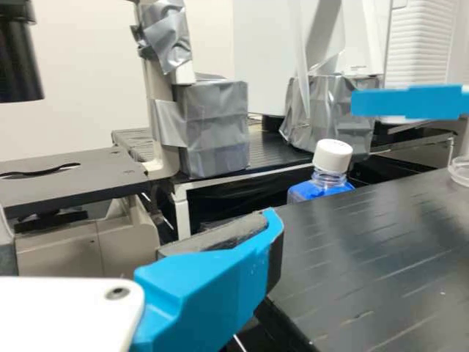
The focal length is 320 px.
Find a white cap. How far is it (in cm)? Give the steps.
Location: (333, 153)
Endpoints: (315, 151), (349, 159)
Apparent size = √((349 − 315)² + (159 − 151)²) = 35 px
Actual size ≈ 3.8 cm
Depth = focal length × actual size ÷ apparent size = 320 × 3.8 ÷ 35 = 34.7 cm
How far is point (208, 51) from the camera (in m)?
1.105
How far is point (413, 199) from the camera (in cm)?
30.9
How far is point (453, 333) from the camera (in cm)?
15.5
